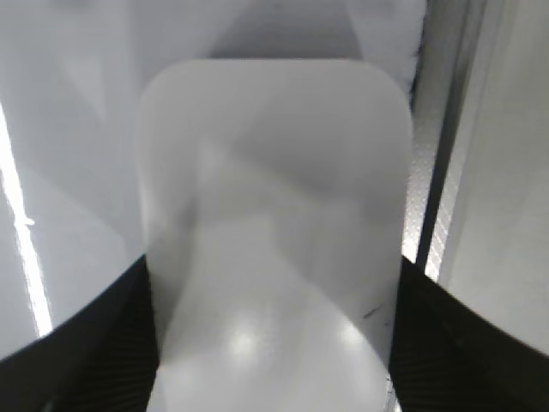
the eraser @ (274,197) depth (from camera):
9.2 cm.
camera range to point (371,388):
10.8 cm.
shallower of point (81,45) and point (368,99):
Point (368,99).
